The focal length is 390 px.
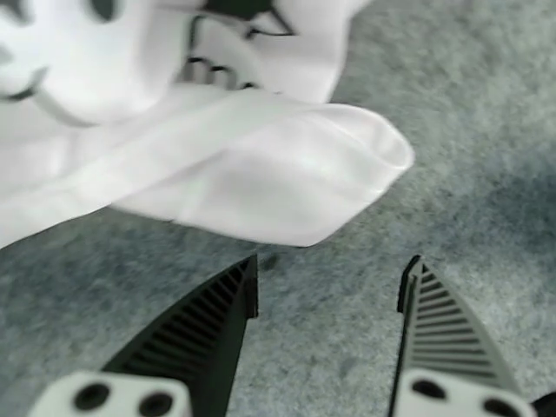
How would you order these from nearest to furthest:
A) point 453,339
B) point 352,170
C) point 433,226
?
1. point 453,339
2. point 352,170
3. point 433,226

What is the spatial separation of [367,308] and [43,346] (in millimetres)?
156

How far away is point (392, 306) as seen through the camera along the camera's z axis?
18.0cm

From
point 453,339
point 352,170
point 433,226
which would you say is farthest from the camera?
point 433,226

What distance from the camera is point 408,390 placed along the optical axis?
0.07 m

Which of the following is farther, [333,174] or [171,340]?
[333,174]

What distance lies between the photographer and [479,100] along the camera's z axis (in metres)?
0.16

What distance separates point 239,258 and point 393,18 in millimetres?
116

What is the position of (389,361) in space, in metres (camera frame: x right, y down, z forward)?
(0.053, 0.072, 0.187)

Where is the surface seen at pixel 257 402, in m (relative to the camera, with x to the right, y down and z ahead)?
(-0.010, 0.096, 0.195)

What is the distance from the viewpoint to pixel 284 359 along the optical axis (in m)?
0.19

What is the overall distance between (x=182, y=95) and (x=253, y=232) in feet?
0.18

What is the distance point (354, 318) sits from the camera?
18.1cm

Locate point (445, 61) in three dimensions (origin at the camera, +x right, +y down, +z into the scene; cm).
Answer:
(6.5, -5.8, 15.4)

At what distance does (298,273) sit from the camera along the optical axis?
17.7 cm

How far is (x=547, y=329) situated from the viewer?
180 millimetres

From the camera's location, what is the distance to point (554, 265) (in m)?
0.17

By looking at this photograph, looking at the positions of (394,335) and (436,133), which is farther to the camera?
(394,335)

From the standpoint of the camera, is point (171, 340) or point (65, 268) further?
point (65, 268)

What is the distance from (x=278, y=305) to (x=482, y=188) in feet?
0.33

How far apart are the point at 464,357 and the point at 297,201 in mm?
79

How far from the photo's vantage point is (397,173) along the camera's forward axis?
0.465 ft

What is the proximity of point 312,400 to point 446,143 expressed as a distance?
0.14 metres
